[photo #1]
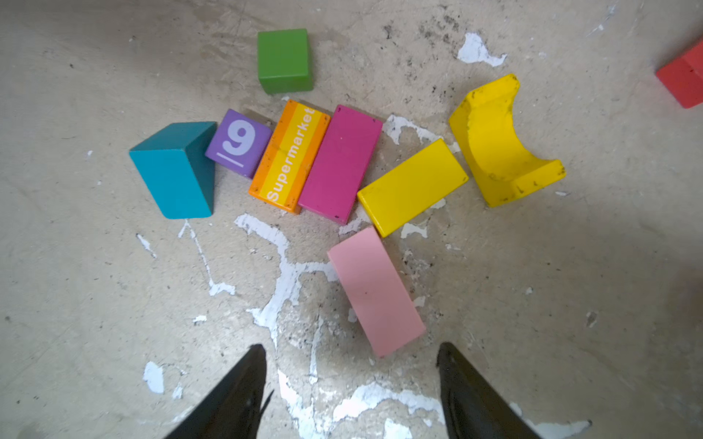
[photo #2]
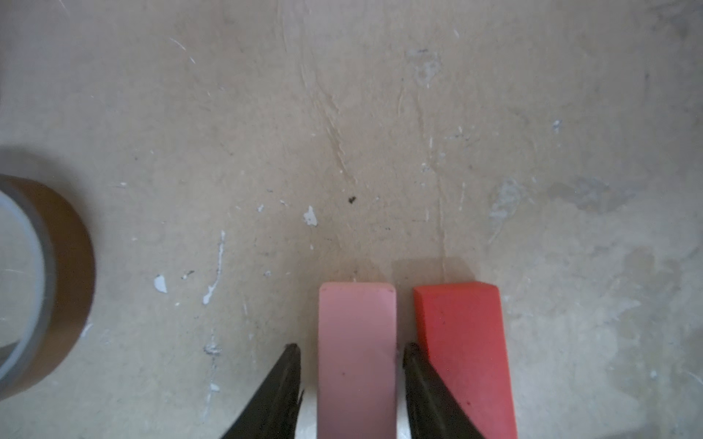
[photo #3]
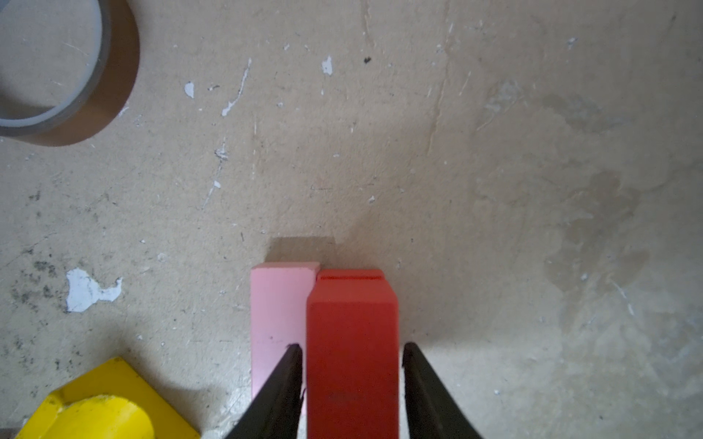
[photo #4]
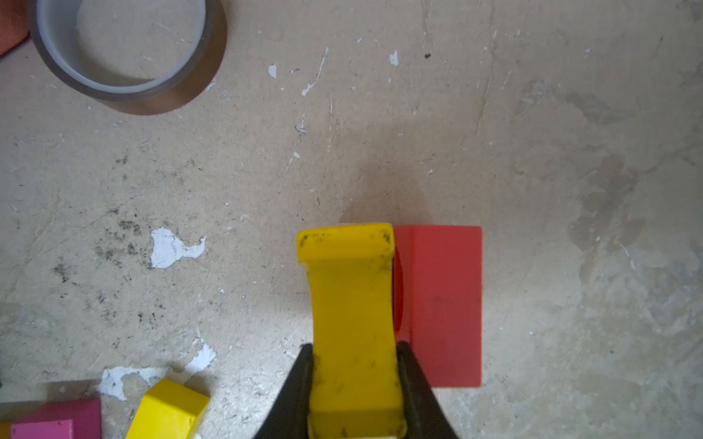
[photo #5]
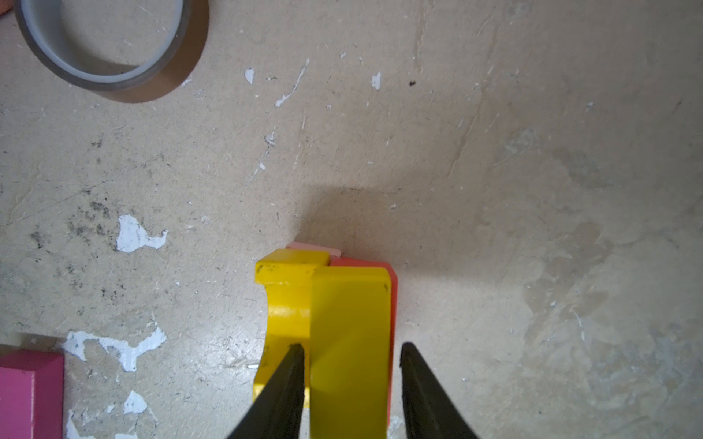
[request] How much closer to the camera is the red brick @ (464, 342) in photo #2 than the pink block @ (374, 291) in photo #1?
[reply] 1.8 inches
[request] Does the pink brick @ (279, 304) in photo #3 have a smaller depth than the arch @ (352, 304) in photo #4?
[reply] nope
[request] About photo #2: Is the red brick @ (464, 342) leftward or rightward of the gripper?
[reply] right
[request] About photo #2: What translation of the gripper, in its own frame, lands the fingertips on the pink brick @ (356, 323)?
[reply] 0.1 inches to the right; 0.7 inches up; 0.0 inches forward
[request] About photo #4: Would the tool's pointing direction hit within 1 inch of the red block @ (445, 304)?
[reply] nope
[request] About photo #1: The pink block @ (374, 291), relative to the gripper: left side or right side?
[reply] right
